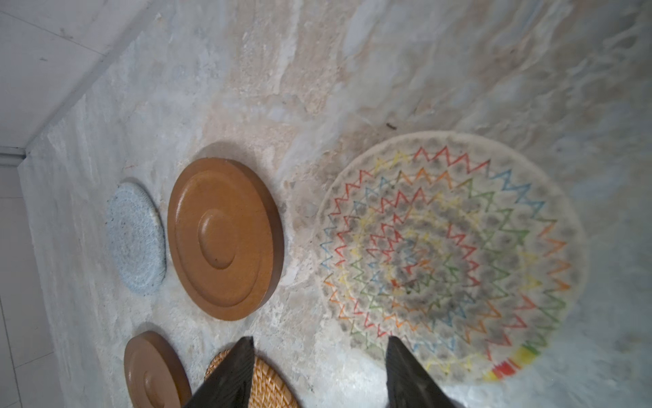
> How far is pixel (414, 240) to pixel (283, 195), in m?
0.079
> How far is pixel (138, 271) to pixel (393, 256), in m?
0.249
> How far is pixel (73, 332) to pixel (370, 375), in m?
0.504
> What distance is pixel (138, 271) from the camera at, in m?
0.231
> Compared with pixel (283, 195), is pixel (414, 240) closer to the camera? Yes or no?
yes
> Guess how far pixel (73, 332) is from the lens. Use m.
0.376
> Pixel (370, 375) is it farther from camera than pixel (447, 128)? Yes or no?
yes
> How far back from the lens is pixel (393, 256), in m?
0.108
